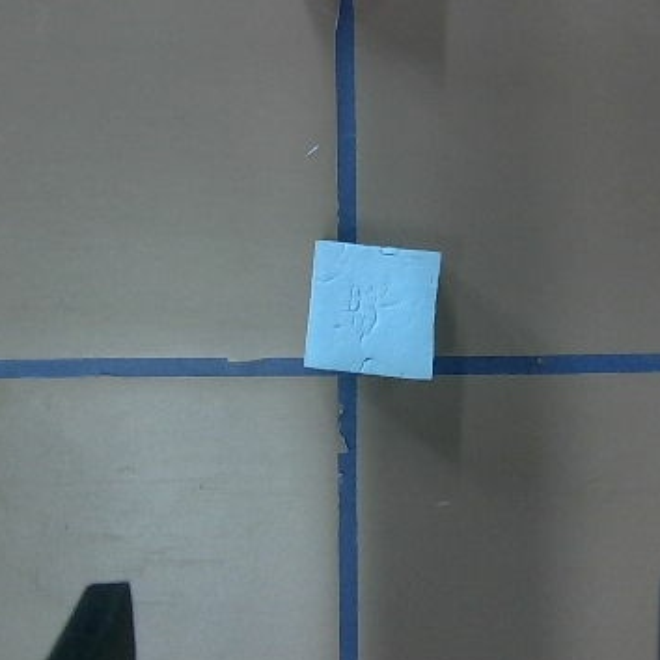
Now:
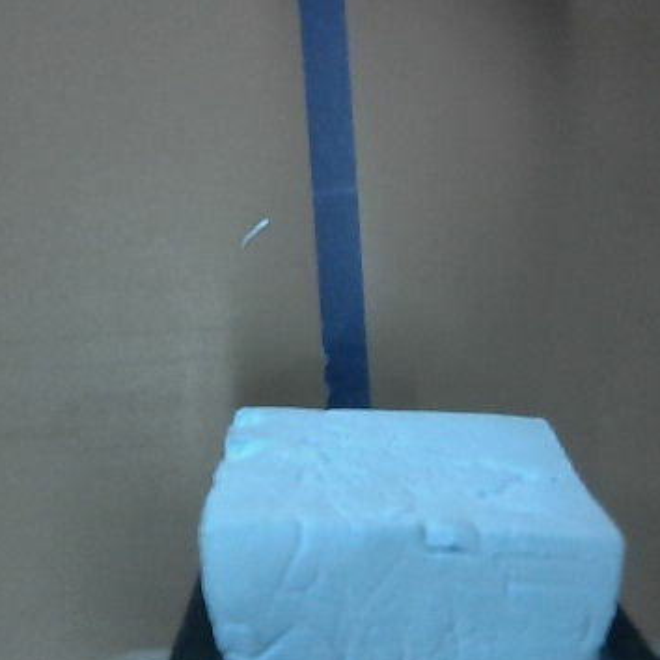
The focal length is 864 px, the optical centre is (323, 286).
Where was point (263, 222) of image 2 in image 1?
[316, 147]
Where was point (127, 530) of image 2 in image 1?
[250, 281]
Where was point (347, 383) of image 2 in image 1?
[348, 220]
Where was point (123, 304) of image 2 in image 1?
[255, 182]
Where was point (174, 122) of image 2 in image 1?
[281, 106]
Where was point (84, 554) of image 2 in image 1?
[230, 291]
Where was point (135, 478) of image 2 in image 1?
[255, 258]
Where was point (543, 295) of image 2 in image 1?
[432, 186]
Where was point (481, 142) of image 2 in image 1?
[409, 121]
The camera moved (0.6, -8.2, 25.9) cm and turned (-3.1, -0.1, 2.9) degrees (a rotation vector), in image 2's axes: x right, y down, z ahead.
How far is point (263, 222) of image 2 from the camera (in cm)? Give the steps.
In image 1: (316, 147)
Lens distortion: small
Corrected for the turn = (316, 147) rotated by (3.1, 0.1, -2.9) degrees = (309, 99)
Parallax in y = 99 − 222 = -123 px
Pixels from centre = 99 − 286 = -187 px
Depth = (focal length × move down − pixels from centre × move ahead) / parallax = (864 × (-8.2) − (-187) × 25.9) / (-123) = (-7084.8 − (-4843.3)) / (-123) = -2241.5 / (-123) = 18.2 cm
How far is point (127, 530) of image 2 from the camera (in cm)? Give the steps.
In image 1: (250, 281)
Lens distortion: small
Corrected for the turn = (250, 281) rotated by (3.1, 0.1, -2.9) degrees = (250, 238)
Parallax in y = 238 − 530 = -292 px
Pixels from centre = 238 − 286 = -48 px
Depth = (focal length × move down − pixels from centre × move ahead) / parallax = (864 × (-8.2) − (-48) × 25.9) / (-292) = (-7084.8 − (-1243.2)) / (-292) = -5841.6 / (-292) = 20.0 cm
